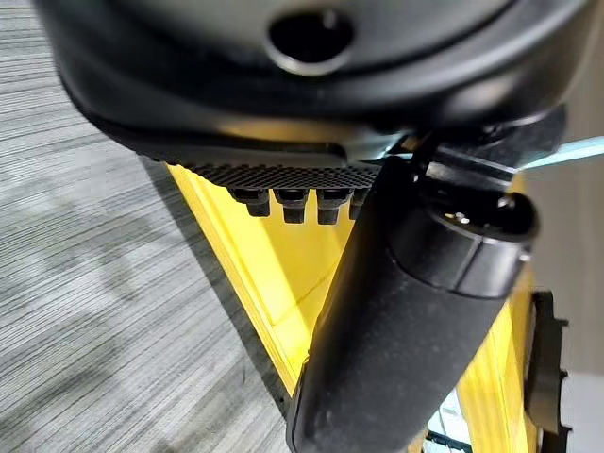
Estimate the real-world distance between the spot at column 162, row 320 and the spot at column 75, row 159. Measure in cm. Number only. 34.7
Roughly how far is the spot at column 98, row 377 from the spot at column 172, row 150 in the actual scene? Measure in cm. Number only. 65.7
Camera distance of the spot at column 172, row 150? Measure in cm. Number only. 6.5
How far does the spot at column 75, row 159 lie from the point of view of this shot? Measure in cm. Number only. 51.0
